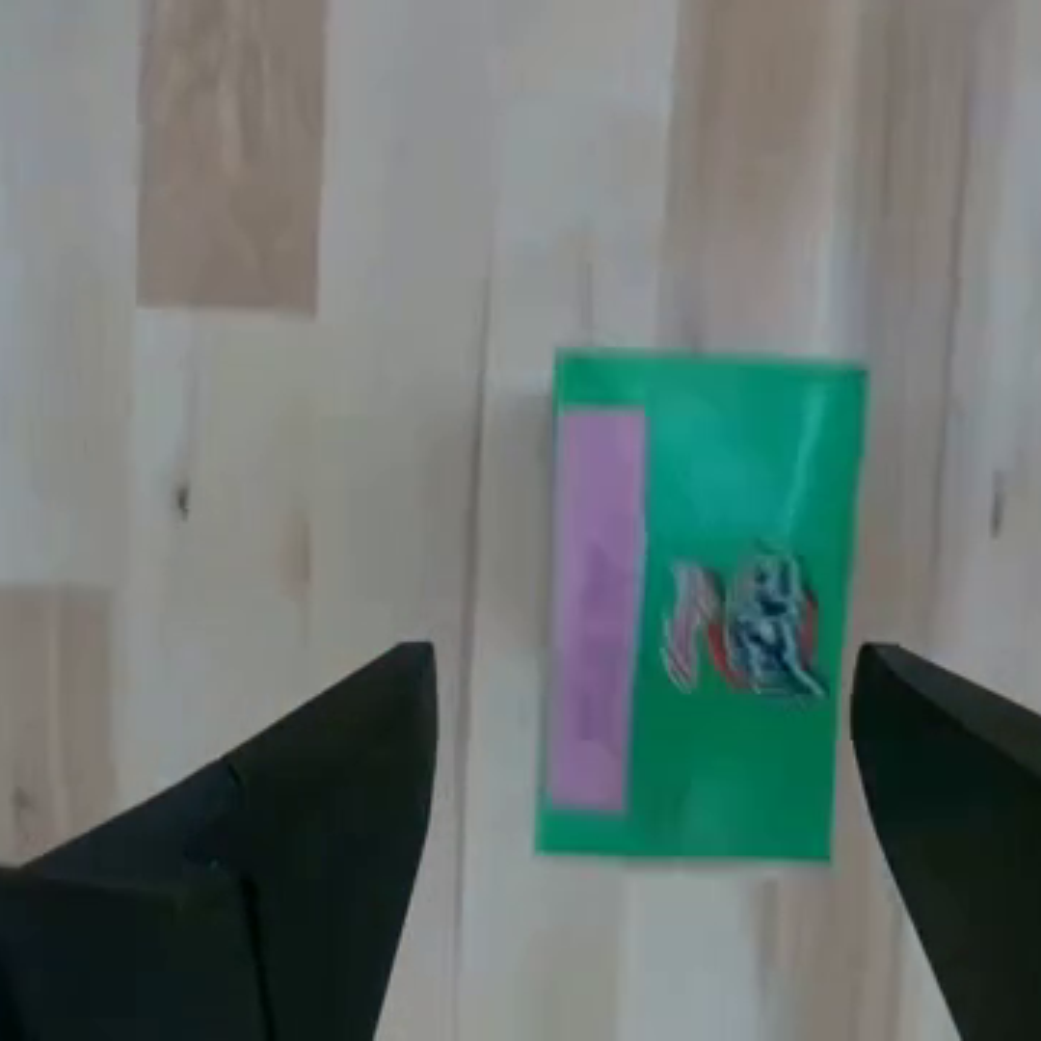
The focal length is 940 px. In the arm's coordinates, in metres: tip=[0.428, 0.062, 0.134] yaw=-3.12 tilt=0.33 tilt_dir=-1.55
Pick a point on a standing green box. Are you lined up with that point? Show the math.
Standing green box: at (704, 602)
Where the gripper would land: (639, 665)
Gap right in the picture ≈ 0.008 m
Gap up in the picture ≈ 0.009 m
Picture right, in the arm's axes = (cos(yaw), sin(yaw)) = (cos(-3.12), sin(-3.12)) = (-1.000, -0.022)
Picture up, in the arm's axes = (-sin(yaw), cos(yaw)) = (0.022, -1.000)
Move = gap right · picture right + gap up · picture up = 0.008 · (-1.000, -0.022) + 0.009 · (0.022, -1.000) = (-0.008, -0.009) m
New position = tip + move = (0.428, 0.062) + (-0.008, -0.009) = (0.420, 0.053) m
Length of the move = √((-0.008)² + (-0.009)²) = 0.012 m
Lined up (within 0.02 m)? 0.012 < 0.02, so yes
